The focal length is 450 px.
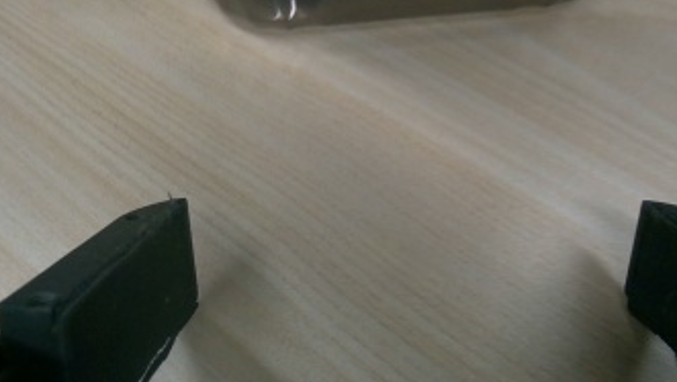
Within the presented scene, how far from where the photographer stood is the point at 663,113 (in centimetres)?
11.1

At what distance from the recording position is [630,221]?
100mm

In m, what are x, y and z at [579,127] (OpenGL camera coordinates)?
(0.063, 0.017, -0.112)

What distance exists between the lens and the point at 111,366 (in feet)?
0.202

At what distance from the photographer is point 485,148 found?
0.365 feet

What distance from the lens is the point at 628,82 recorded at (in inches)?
4.59

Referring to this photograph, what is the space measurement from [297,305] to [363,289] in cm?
1.5

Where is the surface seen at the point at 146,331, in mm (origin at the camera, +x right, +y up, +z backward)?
(-29, -21, -69)

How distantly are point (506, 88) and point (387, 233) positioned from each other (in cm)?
5.4

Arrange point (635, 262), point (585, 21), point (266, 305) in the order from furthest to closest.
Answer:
point (585, 21) → point (266, 305) → point (635, 262)

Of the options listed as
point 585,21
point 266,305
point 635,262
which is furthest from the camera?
point 585,21

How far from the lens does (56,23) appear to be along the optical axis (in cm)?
14.2

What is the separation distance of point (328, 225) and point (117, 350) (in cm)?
5.3

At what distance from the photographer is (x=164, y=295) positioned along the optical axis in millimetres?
74

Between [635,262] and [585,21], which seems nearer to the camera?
[635,262]

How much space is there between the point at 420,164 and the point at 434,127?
0.012m

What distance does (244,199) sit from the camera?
4.35 inches

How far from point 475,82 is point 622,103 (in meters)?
0.040

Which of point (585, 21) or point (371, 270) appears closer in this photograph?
point (371, 270)

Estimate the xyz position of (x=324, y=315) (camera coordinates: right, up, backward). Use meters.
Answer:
(-0.003, -0.027, -0.097)

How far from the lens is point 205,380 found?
0.094m

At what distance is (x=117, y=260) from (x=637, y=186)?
111 mm

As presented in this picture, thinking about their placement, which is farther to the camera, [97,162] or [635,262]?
[97,162]
